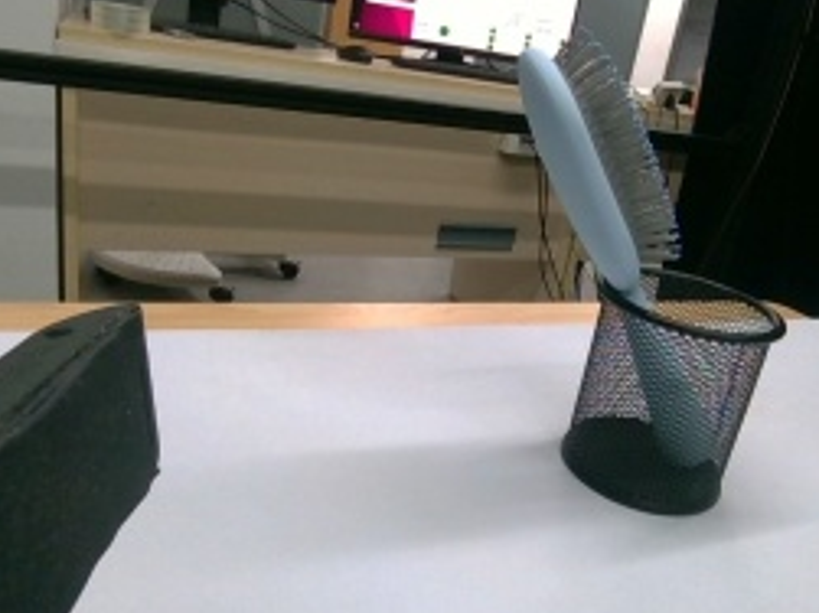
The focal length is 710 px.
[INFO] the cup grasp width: 76 millimetres
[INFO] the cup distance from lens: 321 millimetres
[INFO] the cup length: 128 millimetres
